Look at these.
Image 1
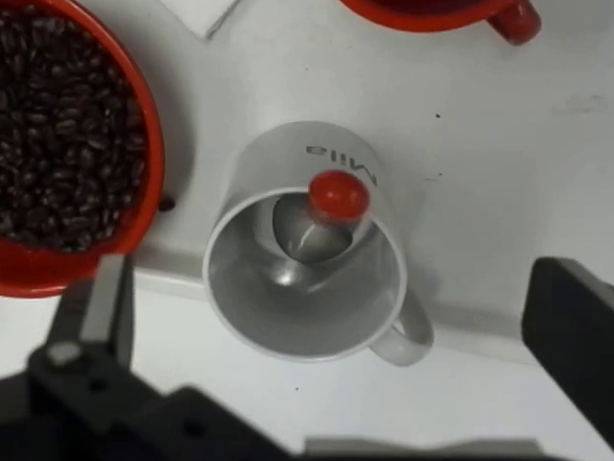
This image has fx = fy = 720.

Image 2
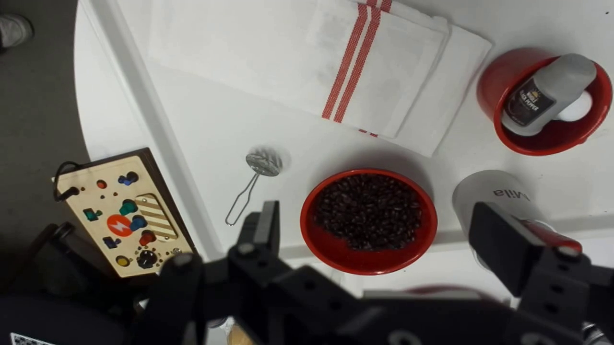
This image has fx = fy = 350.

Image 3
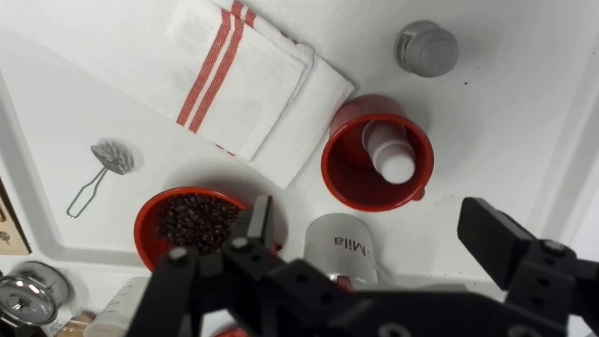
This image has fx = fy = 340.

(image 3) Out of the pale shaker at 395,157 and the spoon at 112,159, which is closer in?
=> The pale shaker
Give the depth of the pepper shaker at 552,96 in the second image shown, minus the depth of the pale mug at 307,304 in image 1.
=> -6.7 cm
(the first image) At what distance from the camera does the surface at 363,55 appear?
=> About 35.6 cm
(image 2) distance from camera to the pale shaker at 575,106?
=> About 30.8 cm
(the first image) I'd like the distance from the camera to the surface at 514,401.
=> About 42.7 cm
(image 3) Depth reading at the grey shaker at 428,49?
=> About 25.3 cm
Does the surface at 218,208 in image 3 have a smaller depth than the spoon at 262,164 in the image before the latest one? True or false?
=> True
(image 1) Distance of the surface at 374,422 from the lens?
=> About 44.0 cm
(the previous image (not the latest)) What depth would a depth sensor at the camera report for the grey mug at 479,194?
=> About 40.2 cm
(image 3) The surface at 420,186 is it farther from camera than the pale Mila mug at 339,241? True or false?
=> False
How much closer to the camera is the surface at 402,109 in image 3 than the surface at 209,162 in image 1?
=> 5.1 cm
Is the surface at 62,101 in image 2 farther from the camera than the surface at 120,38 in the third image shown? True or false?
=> True
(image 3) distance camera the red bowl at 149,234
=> About 40.5 cm
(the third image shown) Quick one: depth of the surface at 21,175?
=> About 42.6 cm
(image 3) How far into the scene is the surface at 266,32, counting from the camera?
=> About 31.1 cm
